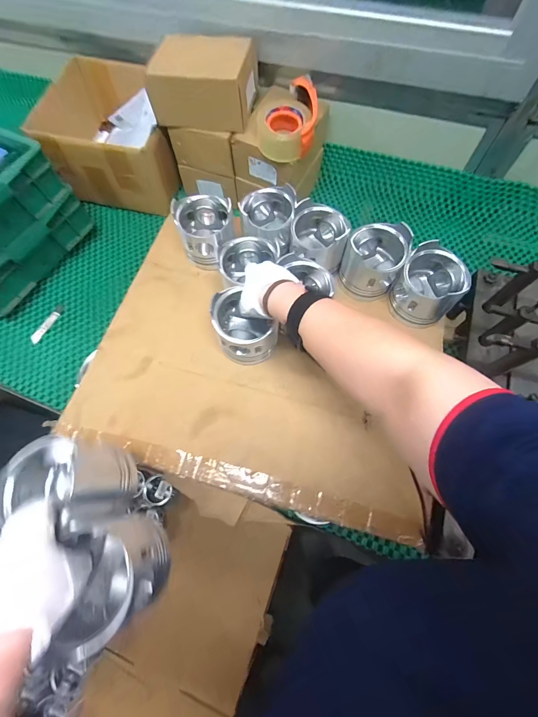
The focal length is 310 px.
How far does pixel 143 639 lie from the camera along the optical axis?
106.9cm

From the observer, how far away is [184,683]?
40.92 inches

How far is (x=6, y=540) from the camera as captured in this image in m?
0.295

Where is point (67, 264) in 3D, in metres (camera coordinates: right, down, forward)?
(-0.524, -0.243, 0.805)

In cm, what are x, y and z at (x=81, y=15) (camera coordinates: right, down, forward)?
(-51.9, -95.1, 85.8)

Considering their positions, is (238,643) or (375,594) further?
(238,643)

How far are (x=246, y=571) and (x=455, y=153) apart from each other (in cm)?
147.8

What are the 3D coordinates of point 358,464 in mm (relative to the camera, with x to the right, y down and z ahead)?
(141, 167, 489)

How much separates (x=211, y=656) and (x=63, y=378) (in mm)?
1085

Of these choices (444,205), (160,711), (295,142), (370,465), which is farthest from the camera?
(160,711)

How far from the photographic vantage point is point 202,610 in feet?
3.664

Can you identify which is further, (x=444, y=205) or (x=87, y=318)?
(x=444, y=205)

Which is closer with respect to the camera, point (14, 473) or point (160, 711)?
point (14, 473)

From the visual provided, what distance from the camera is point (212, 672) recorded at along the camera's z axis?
1.051 metres

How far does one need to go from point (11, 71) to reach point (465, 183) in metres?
1.479

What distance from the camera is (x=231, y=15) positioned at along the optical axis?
2.339 ft

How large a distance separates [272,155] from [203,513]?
2.894ft

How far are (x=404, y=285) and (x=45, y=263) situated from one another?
2.597 feet

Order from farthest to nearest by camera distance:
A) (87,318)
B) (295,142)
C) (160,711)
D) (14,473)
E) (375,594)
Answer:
1. (160,711)
2. (87,318)
3. (295,142)
4. (14,473)
5. (375,594)

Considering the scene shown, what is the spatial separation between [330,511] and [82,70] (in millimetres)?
1245

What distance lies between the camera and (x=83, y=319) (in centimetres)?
73.7

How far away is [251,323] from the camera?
1.792 feet

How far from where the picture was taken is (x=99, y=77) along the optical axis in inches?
34.32
